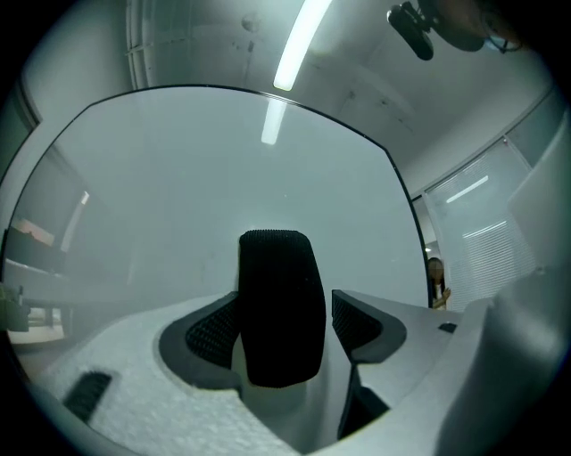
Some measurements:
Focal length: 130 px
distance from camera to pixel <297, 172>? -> 16.3 cm
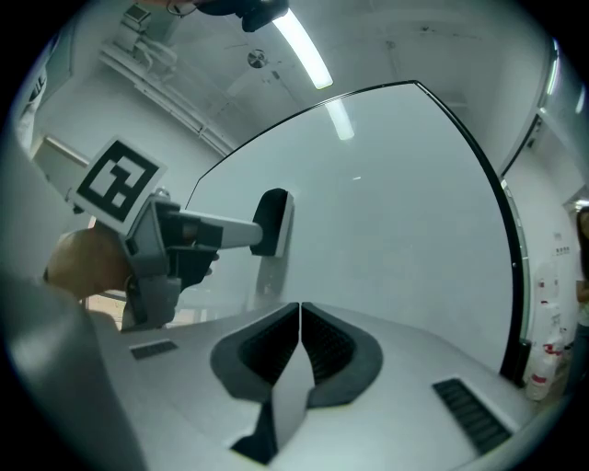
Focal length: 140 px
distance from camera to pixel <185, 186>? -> 158.6 cm
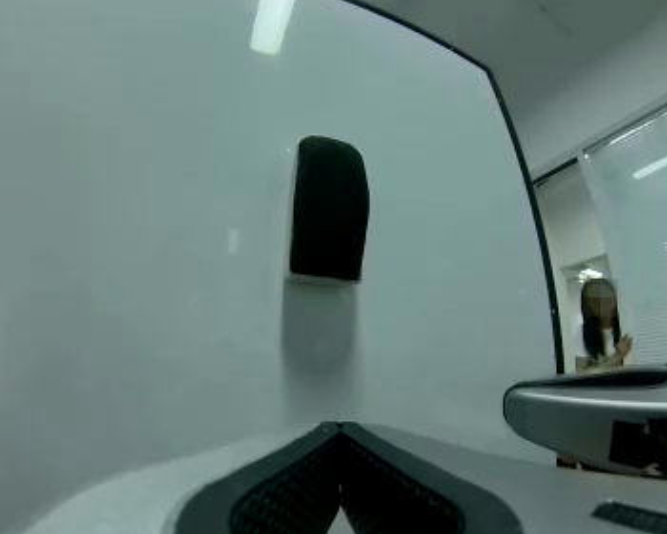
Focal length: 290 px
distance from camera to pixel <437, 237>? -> 27.8 cm
